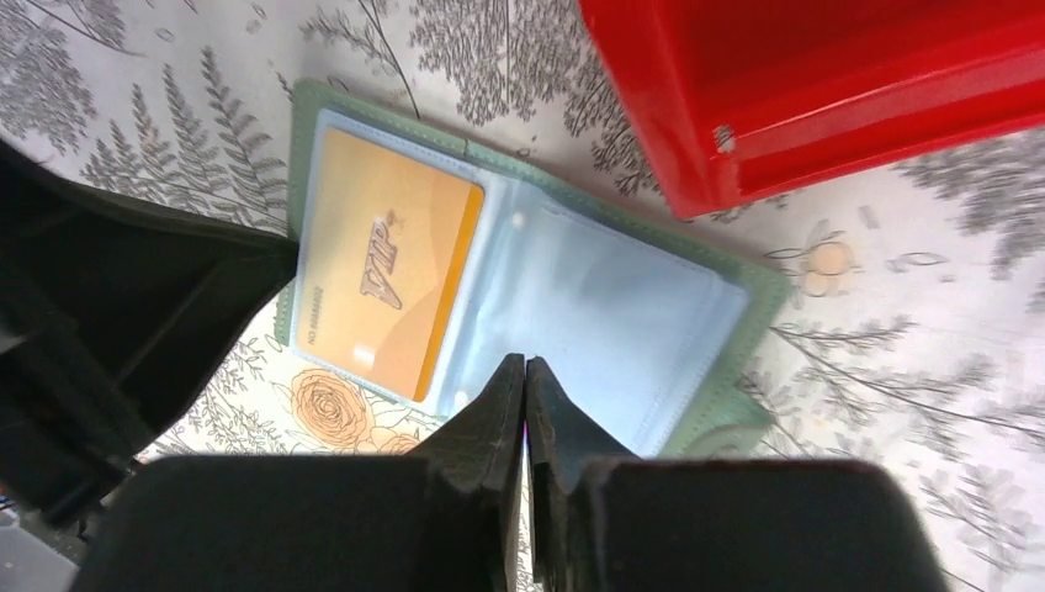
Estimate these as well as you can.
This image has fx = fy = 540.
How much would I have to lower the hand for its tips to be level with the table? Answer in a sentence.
The drop is 32 millimeters.
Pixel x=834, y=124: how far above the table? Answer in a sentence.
It's 39 millimeters up.
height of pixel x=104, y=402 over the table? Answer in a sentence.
It's 86 millimeters up.
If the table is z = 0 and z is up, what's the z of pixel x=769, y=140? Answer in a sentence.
Its height is 41 millimeters.
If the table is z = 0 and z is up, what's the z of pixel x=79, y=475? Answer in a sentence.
It's 98 millimeters up.
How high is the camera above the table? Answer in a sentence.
It's 156 millimeters up.
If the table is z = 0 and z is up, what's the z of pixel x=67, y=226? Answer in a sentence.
Its height is 78 millimeters.
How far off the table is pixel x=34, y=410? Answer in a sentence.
It's 99 millimeters up.
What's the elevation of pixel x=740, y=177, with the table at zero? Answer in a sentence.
It's 37 millimeters up.
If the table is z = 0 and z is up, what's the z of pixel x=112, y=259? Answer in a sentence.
Its height is 69 millimeters.
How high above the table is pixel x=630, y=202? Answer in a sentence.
Its height is 0 millimeters.
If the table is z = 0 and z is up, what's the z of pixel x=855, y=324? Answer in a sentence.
Its height is 0 millimeters.
